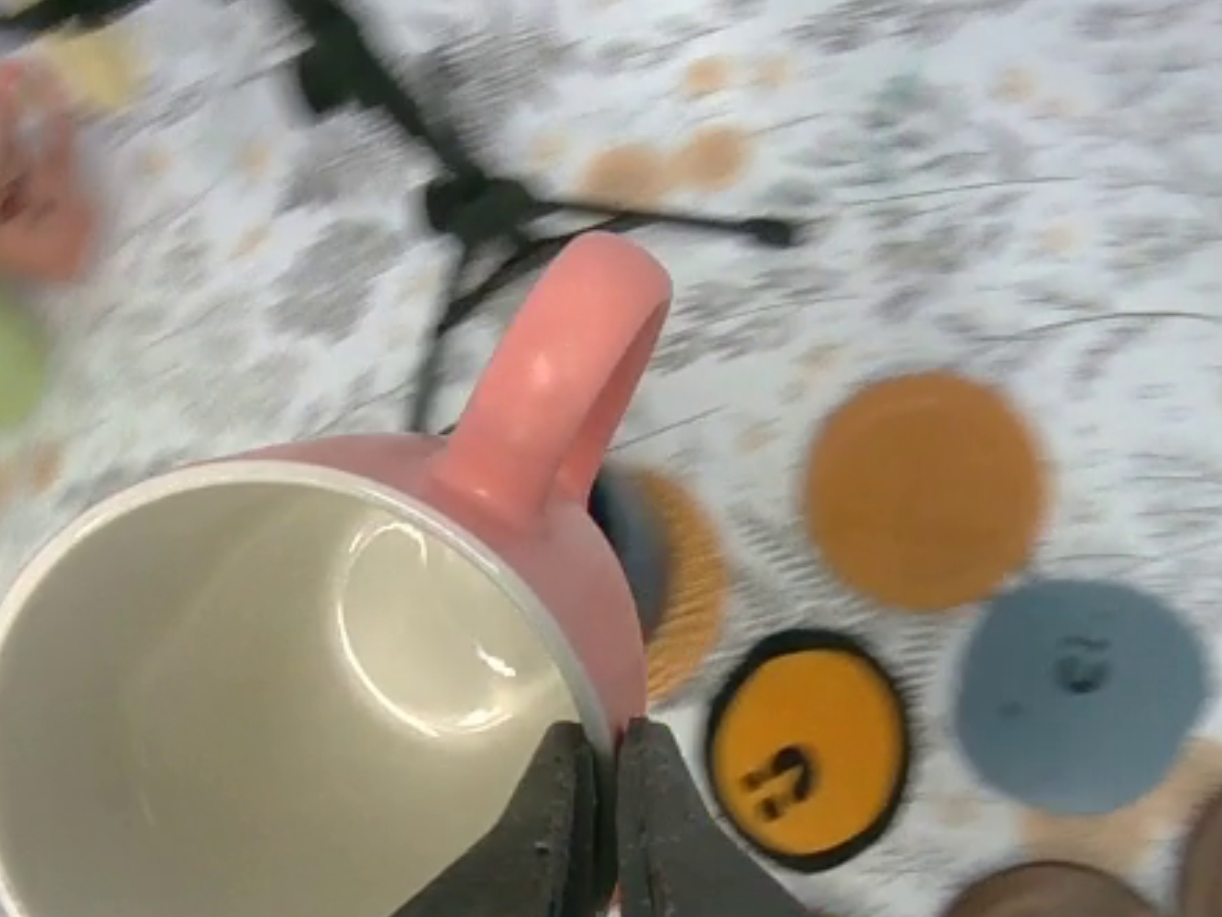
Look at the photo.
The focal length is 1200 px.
- Robot gripper fingers open to 200 millimetres: is the tan coaster @ x=926, y=466 narrow enough to fit between them?
- yes
- To get the black-rimmed orange coaster @ x=813, y=729 over to the grey-blue coaster @ x=1082, y=699, would it have to go right or left in the image?
- right
- Quick one: the grey-blue coaster @ x=1082, y=699 narrower than 100 millimetres?
- yes
- Which way must the tan coaster @ x=926, y=466 move to be centred horizontally in the photo, right or left?
- left
